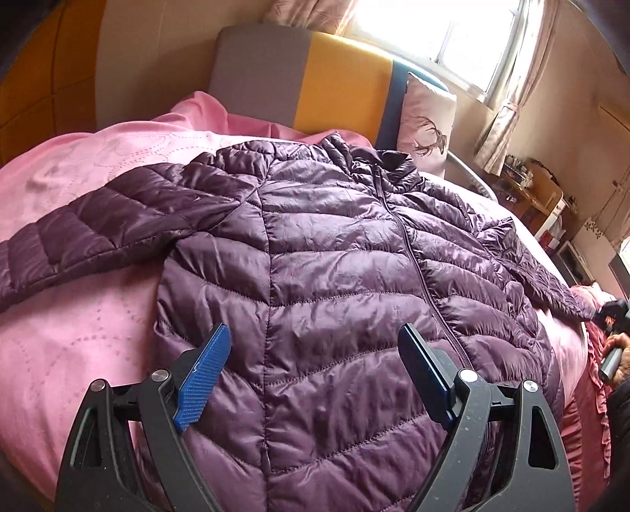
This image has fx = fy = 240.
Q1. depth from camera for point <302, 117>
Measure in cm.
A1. From the lens, point <302, 117> is about 88.6 cm away.

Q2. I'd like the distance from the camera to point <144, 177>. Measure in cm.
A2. The depth at point <144, 177> is 20.6 cm.

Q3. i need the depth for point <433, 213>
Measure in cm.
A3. From the viewpoint of this photo, point <433, 213> is 32.1 cm away.

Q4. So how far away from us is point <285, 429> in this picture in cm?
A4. From the viewpoint of this photo, point <285, 429> is 10.6 cm away.

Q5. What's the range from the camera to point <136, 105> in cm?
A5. The z-distance from the camera to point <136, 105> is 80.2 cm.

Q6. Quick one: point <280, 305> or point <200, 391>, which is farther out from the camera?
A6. As for point <200, 391> and point <280, 305>, the farther away is point <280, 305>.

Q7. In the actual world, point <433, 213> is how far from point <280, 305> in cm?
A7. Going straight from point <433, 213> to point <280, 305> covers 27.6 cm.

